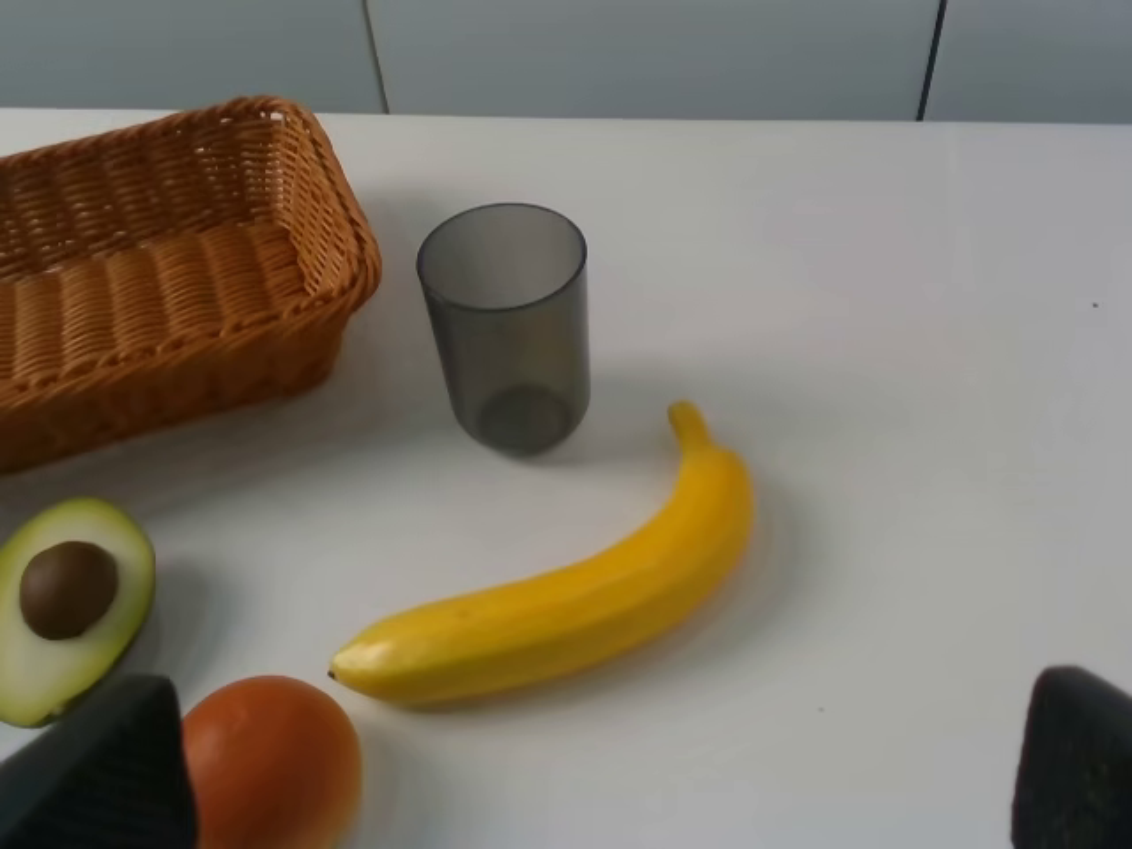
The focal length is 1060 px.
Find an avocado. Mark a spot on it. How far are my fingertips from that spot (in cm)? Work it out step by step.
Where the fingertips would meet: pixel (604, 705), depth ≈ 12.0 cm
Avocado: pixel (66, 602), depth ≈ 40.2 cm
Ahead = object depth − fingertip depth = 40.2 − 12.0 = 28.2 cm
Right of the fingertips ≈ -19.0 cm
Down from the fingertips ≈ 3.3 cm
Total distance = √(ahead² + right² + down²) = √(28.2² + (-19.0)² + 3.3²) = 34.2 cm
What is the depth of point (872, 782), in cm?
37.9
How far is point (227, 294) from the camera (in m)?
0.56
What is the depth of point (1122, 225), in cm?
57.1
